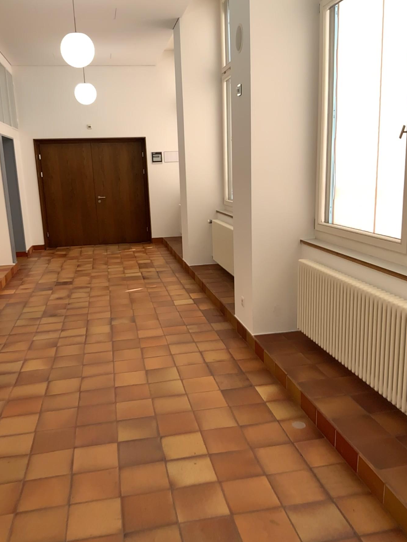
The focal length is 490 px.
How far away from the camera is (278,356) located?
12.8ft

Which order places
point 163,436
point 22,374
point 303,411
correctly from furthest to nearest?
point 22,374, point 303,411, point 163,436

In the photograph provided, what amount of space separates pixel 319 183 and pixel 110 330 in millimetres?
2426

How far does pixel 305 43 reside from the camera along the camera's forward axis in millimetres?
3881

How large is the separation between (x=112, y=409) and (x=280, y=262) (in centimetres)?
188

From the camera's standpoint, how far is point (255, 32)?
3.85 meters

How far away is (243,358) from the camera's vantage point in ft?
13.5

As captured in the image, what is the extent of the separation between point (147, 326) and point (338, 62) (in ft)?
9.73

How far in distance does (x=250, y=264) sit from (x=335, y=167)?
3.58 ft

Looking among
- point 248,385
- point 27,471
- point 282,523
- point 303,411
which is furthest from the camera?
point 248,385

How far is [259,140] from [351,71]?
0.93m

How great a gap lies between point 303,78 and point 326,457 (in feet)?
9.38

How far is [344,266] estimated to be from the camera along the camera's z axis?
3.48m

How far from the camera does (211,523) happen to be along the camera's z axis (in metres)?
2.20

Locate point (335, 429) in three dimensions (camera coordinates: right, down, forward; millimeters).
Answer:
(746, 896, 2769)

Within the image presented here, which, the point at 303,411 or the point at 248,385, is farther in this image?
the point at 248,385

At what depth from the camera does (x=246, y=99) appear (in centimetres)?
406

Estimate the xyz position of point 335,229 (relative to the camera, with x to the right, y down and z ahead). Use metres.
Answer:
(1.05, -0.32, 3.89)

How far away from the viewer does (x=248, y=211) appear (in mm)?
4270

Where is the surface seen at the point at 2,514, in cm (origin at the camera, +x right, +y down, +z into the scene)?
(-95, 115, 230)

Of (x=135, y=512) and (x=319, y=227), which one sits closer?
(x=135, y=512)

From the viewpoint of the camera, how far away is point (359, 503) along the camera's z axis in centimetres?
232

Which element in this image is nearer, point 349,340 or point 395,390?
point 395,390
